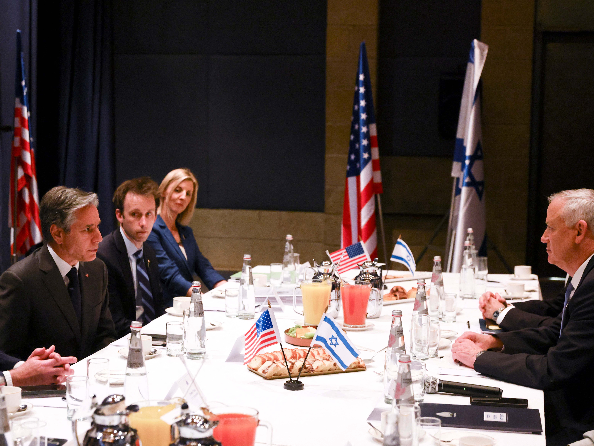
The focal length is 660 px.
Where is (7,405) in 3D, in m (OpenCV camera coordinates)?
(-0.69, 0.44, 1.59)

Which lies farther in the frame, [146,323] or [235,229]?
[235,229]

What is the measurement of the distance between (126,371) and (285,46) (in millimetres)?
4651

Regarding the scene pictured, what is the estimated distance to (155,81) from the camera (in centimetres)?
609

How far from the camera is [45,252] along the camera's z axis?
244cm

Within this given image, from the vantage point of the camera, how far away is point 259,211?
602cm

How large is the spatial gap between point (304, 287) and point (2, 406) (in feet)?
5.10

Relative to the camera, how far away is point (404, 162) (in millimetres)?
5763

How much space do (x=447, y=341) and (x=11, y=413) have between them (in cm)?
144

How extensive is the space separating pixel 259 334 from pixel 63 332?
875mm

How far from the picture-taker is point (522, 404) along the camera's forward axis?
181cm

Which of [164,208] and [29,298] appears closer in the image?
[29,298]

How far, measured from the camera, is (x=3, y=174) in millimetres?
4921

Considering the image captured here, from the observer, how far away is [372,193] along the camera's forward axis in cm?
521

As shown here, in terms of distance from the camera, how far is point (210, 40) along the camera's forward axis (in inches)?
234

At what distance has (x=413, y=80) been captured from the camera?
18.7 feet

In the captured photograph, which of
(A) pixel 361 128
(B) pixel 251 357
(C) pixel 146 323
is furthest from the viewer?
(A) pixel 361 128

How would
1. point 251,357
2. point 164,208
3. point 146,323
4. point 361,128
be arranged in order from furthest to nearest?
1. point 361,128
2. point 164,208
3. point 146,323
4. point 251,357

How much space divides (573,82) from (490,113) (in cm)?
71

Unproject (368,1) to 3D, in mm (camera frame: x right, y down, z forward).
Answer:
(592, -1829, 5484)

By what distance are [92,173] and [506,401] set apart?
475cm

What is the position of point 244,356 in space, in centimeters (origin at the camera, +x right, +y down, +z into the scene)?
(-17, 43, 214)

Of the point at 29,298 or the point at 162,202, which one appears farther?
the point at 162,202
